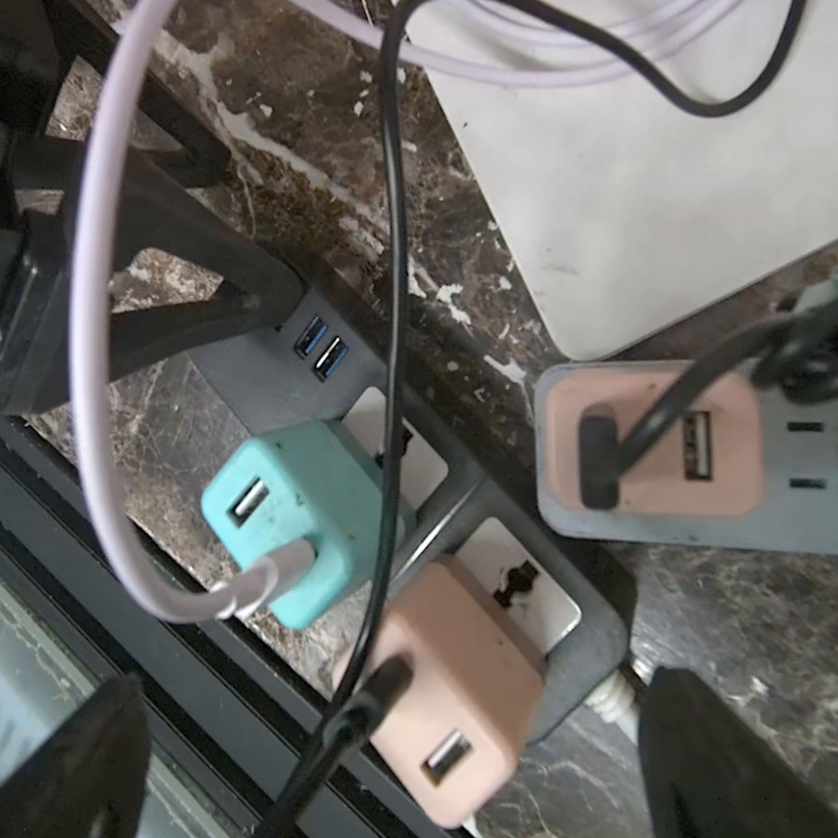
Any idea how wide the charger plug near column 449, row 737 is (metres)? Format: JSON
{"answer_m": 0.045}
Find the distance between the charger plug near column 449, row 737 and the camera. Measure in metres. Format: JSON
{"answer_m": 0.146}
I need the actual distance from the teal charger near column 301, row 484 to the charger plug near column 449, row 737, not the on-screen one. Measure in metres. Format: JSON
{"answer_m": 0.063}
